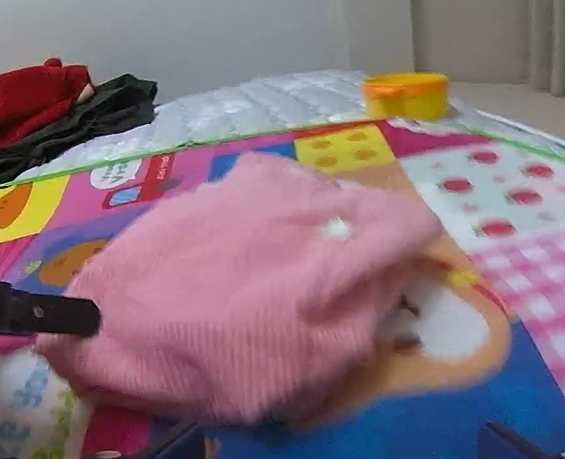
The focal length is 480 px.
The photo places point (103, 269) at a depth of 245mm.
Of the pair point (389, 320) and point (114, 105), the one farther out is point (114, 105).
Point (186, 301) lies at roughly 203mm from the camera.
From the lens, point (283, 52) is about 1340mm away.
